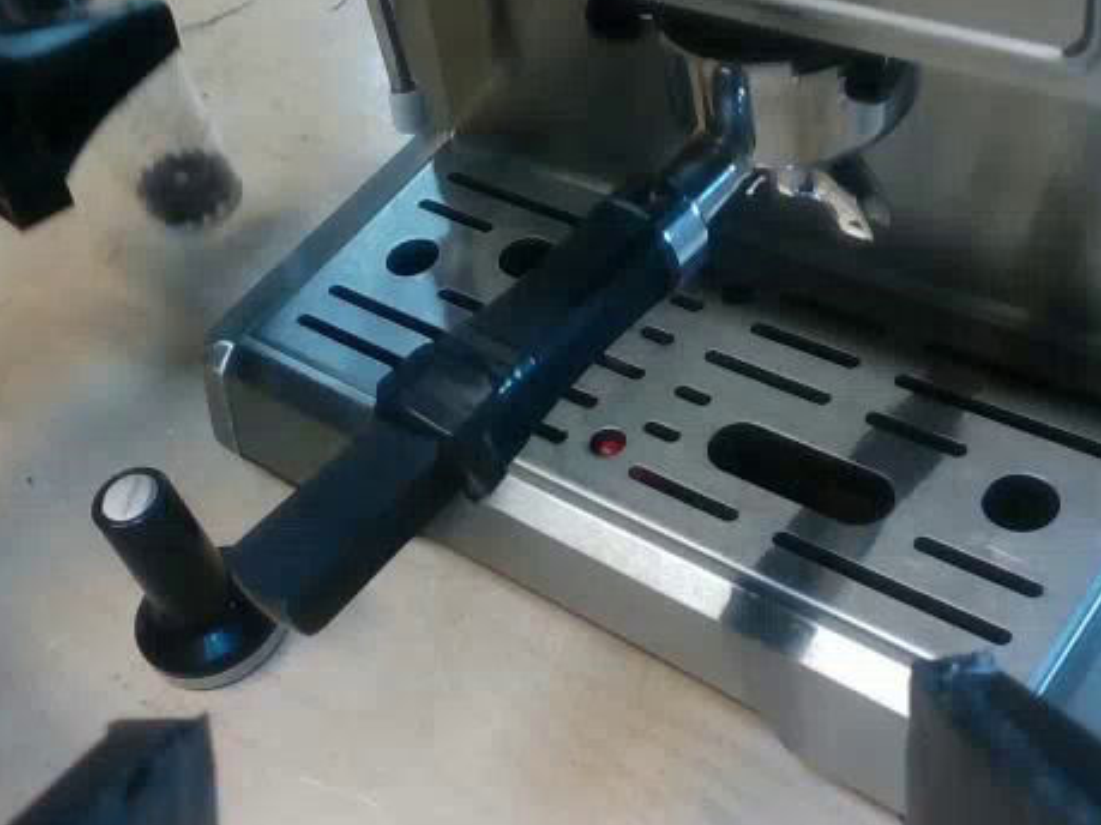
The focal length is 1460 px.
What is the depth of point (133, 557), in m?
0.445
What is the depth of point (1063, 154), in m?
0.385
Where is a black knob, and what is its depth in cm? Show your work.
Location: (200, 627)
Endpoints: (98, 495), (241, 675)
Size in pixels = √((241 − 98)² + (675 − 495)²) = 230 px
True size ≈ 7.5 cm
Depth = focal length × true size ÷ size in pixels = 1460 × 7.5 ÷ 230 = 47.6 cm
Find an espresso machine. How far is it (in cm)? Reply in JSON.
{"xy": [816, 142], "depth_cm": 33.4}
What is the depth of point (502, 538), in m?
0.445
